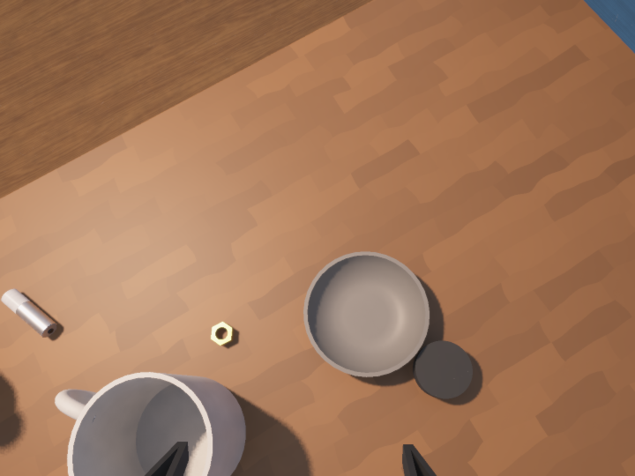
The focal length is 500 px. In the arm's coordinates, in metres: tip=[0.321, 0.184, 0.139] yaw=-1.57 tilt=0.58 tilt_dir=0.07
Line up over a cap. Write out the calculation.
Cap: pixel (443, 369)
Where the gripper would land: (328, 415)
Gap right in the picture ≈ 0.085 m
Gap up in the picture ≈ 0.033 m
Picture right, in the arm's axes = (cos(yaw), sin(yaw)) = (cos(-1.57), sin(-1.57)) = (0.001, -1.000)
Picture up, in the arm's axes = (-sin(yaw), cos(yaw)) = (1.000, 0.001)
Move = gap right × picture right + gap up × picture up = 0.085 × (0.001, -1.000) + 0.033 × (1.000, 0.001) = (0.033, -0.085) m
Target = tip + move = (0.321, 0.184) + (0.033, -0.085) = (0.354, 0.099) m
Distance to move = √(0.033² + (-0.085)²) = 0.091 m
Lined up to begin with (within 0.02 m)? 0.091 ≥ 0.02, so no
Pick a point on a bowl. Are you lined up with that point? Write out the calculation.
Bowl: pixel (366, 314)
Where the gripper would land: (328, 415)
Gap right in the picture ≈ 0.030 m
Gap up in the picture ≈ 0.076 m
Picture right, in the arm's axes = (cos(yaw), sin(yaw)) = (cos(-1.57), sin(-1.57)) = (0.001, -1.000)
Picture up, in the arm's axes = (-sin(yaw), cos(yaw)) = (1.000, 0.001)
Move = gap right × picture right + gap up × picture up = 0.030 × (0.001, -1.000) + 0.076 × (1.000, 0.001) = (0.076, -0.030) m
Target = tip + move = (0.321, 0.184) + (0.076, -0.030) = (0.397, 0.154) m
Distance to move = √(0.076² + (-0.030)²) = 0.082 m
Lined up (within 0.02 m)? 0.082 ≥ 0.02, so no
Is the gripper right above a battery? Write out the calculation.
Battery: pixel (29, 313)
Where the gripper would land: (328, 415)
Gap right in the picture ≈ -0.243 m
Gap up in the picture ≈ 0.076 m
Picture right, in the arm's axes = (cos(yaw), sin(yaw)) = (cos(-1.57), sin(-1.57)) = (0.001, -1.000)
Picture up, in the arm's axes = (-sin(yaw), cos(yaw)) = (1.000, 0.001)
Move = gap right × picture right + gap up × picture up = -0.243 × (0.001, -1.000) + 0.076 × (1.000, 0.001) = (0.076, 0.243) m
Target = tip + move = (0.321, 0.184) + (0.076, 0.243) = (0.397, 0.427) m
Distance to move = √(0.076² + 0.243²) = 0.255 m
Lined up (within 0.02 m)? 0.255 ≥ 0.02, so no
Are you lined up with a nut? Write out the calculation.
Nut: pixel (216, 331)
Where the gripper would land: (328, 415)
Gap right in the picture ≈ -0.090 m
Gap up in the picture ≈ 0.062 m
Picture right, in the arm's axes = (cos(yaw), sin(yaw)) = (cos(-1.57), sin(-1.57)) = (0.001, -1.000)
Picture up, in the arm's axes = (-sin(yaw), cos(yaw)) = (1.000, 0.001)
Move = gap right × picture right + gap up × picture up = -0.090 × (0.001, -1.000) + 0.062 × (1.000, 0.001) = (0.062, 0.090) m
Target = tip + move = (0.321, 0.184) + (0.062, 0.090) = (0.383, 0.274) m
Distance to move = √(0.062² + 0.090²) = 0.109 m
Lined up (within 0.02 m)? 0.109 ≥ 0.02, so no
